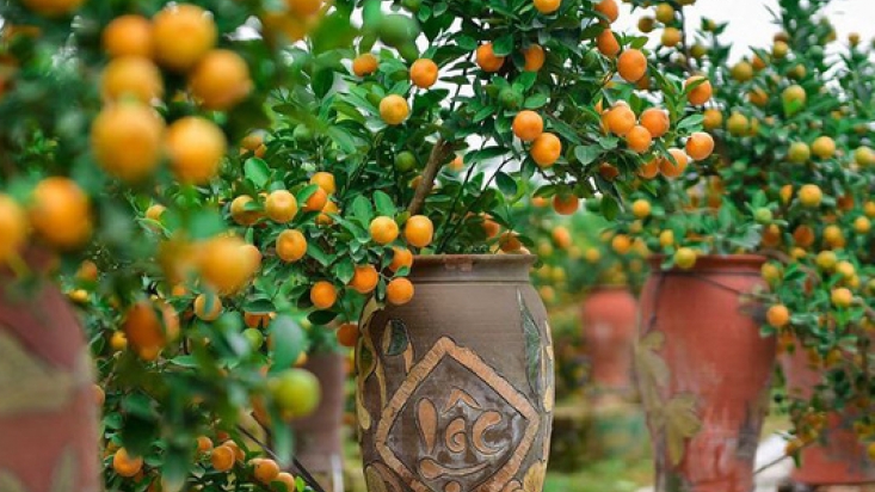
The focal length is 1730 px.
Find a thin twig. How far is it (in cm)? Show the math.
Pixel: (429, 176)
Edges: (412, 214), (443, 137)
Apparent size = sqrt((443 - 412)^2 + (214 - 137)^2) = 83 px
Real size: about 12.5 cm
Distance from the camera = focal length * real size / apparent size = 1730 * 12.5 / 83 = 260.5 cm
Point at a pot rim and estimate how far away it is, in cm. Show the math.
Pixel: (472, 268)
Edges: (408, 272), (531, 266)
Apparent size = sqrt((531 - 408)^2 + (272 - 266)^2) = 123 px
Real size: about 18.4 cm
Distance from the camera = focal length * real size / apparent size = 1730 * 18.4 / 123 = 258.8 cm
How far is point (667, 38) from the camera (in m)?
3.324
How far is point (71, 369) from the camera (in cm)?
182.0
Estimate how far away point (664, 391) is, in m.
3.279
